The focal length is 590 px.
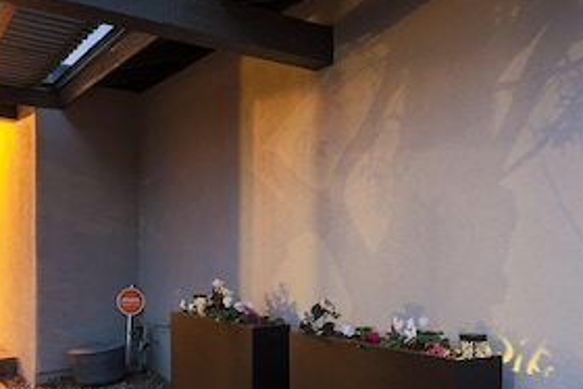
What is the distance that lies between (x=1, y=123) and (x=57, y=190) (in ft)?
5.73

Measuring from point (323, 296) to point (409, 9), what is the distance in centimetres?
182

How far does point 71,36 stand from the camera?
4488 mm

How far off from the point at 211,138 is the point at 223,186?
482 millimetres

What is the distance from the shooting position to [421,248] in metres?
3.29

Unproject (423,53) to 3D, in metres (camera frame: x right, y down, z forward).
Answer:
(0.71, -0.75, 3.39)

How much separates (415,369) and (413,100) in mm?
1494

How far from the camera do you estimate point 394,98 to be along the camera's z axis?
354 centimetres

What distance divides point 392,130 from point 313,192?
0.81 meters

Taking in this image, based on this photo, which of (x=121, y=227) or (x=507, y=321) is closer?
(x=507, y=321)

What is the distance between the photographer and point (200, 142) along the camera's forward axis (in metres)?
5.41

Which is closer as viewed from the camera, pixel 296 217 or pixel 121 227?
pixel 296 217

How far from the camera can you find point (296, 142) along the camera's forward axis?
4308 mm

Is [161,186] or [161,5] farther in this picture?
[161,186]

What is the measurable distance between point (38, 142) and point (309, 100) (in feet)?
10.2

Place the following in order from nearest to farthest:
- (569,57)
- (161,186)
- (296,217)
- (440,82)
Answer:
(569,57)
(440,82)
(296,217)
(161,186)

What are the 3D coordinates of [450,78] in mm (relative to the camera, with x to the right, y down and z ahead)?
(815, -586, 3227)

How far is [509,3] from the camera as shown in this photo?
3.00 meters

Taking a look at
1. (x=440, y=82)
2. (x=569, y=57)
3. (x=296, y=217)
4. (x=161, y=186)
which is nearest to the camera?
(x=569, y=57)

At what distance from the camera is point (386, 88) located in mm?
3599

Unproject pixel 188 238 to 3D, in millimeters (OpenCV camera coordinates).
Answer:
(-993, 432, 5552)

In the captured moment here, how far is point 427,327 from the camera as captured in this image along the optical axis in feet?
10.5

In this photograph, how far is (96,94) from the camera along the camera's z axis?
6301 mm
